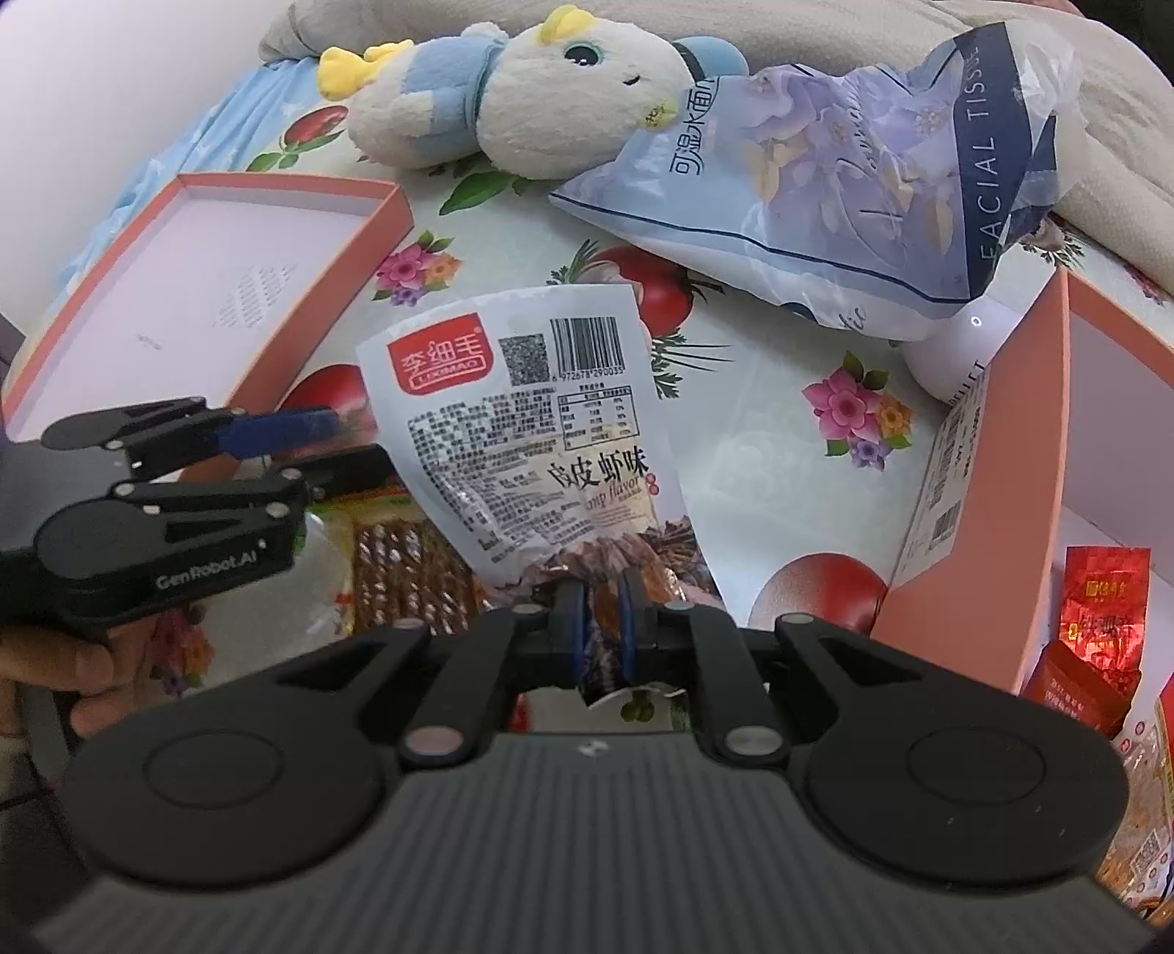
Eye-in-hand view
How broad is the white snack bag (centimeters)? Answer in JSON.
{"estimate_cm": 8.0}
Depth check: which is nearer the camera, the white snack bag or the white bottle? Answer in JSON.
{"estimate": "white snack bag"}
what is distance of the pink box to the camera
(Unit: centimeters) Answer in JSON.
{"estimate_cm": 14.5}
